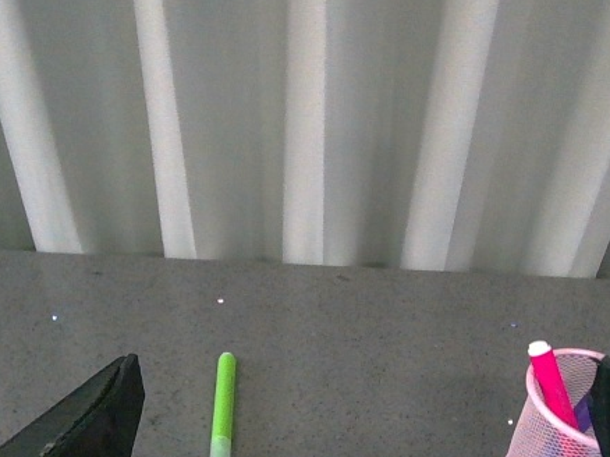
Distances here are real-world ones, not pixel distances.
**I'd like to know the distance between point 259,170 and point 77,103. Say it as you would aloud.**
Twenty-one centimetres.

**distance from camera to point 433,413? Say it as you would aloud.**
Forty-six centimetres.

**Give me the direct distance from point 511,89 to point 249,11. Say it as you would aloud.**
Twenty-eight centimetres.

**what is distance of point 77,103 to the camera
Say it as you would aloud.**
Sixty-one centimetres.

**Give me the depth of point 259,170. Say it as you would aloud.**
Sixty-six centimetres.

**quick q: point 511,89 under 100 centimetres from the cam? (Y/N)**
Y.

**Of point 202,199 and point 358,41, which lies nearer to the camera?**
Point 358,41.

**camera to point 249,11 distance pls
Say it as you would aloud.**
Fifty-seven centimetres.

